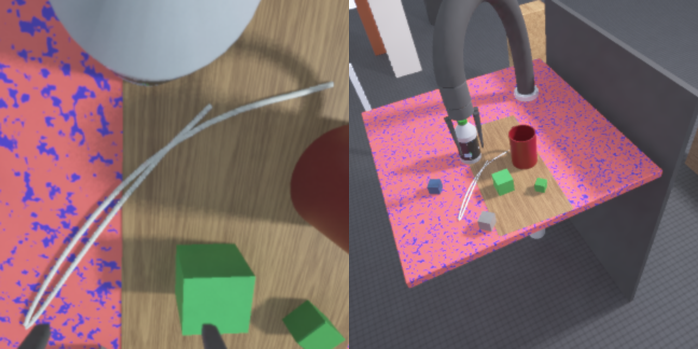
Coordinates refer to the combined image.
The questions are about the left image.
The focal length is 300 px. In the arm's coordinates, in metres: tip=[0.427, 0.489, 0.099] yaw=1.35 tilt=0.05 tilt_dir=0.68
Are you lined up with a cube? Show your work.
Cube: pixel (213, 288)
Spot straight below the gripper: (133, 209)
Offset right in the image ≈ 0.053 m
Offset up in the image ≈ -0.039 m
Image right, in the arm's axes = (cos(yaw), sin(yaw)) = (cos(1.35), sin(1.35)) = (0.219, 0.976)
Image up, in the arm's axes = (-sin(yaw), cos(yaw)) = (-0.976, 0.219)
Move = offset right · image right + offset up · image up = 0.053 · (0.219, 0.976) + (-0.039) · (-0.976, 0.219) = (0.050, 0.043) m
New position = tip + move = (0.427, 0.489) + (0.050, 0.043) = (0.477, 0.532) m
Distance to move = √(0.050² + 0.043²) = 0.066 m
Lined up (within 0.02 m)? 0.066 ≥ 0.02, so no
